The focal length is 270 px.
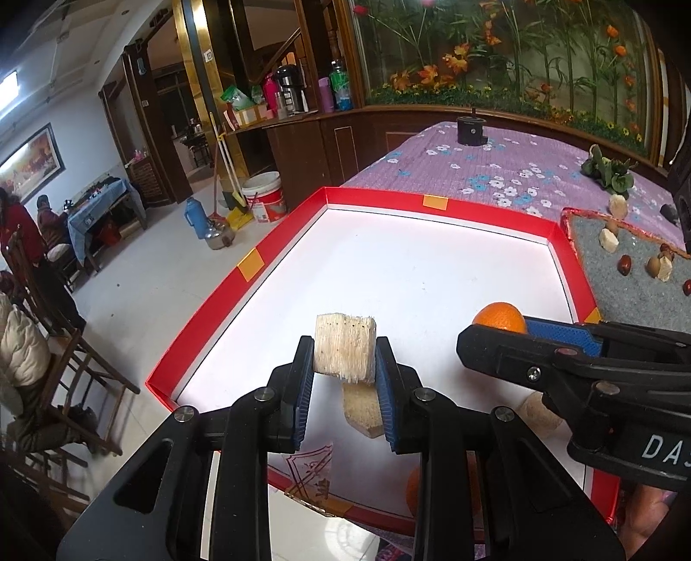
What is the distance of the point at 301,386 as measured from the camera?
0.279 feet

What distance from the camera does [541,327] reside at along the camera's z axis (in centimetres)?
10.4

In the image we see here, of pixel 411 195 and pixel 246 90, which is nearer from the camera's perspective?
pixel 411 195

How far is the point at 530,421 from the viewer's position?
95 mm

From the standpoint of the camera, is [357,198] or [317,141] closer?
[357,198]

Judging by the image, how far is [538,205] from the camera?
27.7 centimetres

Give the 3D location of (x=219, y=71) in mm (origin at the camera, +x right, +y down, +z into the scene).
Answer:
(-904, -1551, 1337)

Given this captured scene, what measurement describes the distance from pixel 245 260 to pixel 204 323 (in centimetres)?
6.0

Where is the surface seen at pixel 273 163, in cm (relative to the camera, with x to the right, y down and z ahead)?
(-59.2, -102.7, 208.9)

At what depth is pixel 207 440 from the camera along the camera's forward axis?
0.063 m

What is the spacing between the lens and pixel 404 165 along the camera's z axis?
0.406m

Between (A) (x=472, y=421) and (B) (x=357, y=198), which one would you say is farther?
(B) (x=357, y=198)

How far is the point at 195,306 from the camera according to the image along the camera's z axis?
56.36 inches

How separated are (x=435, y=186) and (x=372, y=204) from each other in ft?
0.409

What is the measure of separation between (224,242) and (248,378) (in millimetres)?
1922

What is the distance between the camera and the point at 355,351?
10.7 centimetres

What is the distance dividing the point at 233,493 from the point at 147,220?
12.872 feet
